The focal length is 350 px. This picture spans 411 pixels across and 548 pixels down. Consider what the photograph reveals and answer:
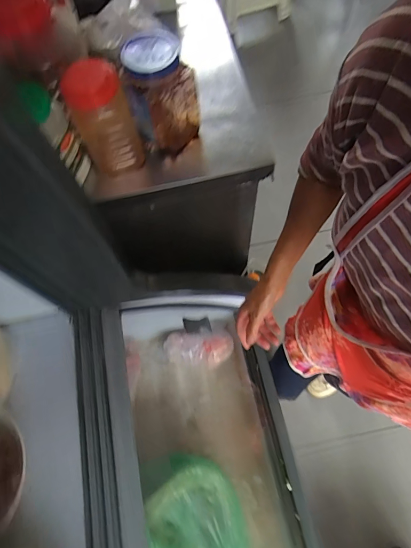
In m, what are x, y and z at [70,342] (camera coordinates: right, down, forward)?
(-0.281, 0.142, 0.718)

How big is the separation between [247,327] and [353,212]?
1.105 feet

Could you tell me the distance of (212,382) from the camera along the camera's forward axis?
36.26 inches

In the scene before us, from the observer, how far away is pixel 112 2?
75.9cm

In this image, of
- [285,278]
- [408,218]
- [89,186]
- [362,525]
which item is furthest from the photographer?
[362,525]

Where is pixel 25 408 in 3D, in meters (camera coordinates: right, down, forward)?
(-0.341, 0.255, 0.654)

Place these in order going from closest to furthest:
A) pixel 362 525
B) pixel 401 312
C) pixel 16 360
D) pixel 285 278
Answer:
pixel 401 312 → pixel 285 278 → pixel 16 360 → pixel 362 525

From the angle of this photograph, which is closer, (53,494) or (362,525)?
(53,494)

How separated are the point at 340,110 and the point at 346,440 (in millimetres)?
1202

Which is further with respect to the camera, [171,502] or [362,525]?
[362,525]

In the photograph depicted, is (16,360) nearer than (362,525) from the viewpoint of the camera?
Yes

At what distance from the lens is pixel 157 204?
2.423 ft

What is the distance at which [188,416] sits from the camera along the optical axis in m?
0.888

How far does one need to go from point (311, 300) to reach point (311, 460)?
2.527ft

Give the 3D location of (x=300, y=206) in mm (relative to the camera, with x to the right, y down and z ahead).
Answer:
(144, -102, 522)

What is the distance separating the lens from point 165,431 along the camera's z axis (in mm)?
861

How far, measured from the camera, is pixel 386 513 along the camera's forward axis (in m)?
1.081

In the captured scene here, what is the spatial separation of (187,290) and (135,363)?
268 millimetres

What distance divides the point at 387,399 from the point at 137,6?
98.6cm

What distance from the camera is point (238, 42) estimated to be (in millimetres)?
1918

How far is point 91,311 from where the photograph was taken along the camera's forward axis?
0.603 m

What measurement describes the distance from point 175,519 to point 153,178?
0.671 meters

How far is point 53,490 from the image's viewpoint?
62.4 cm
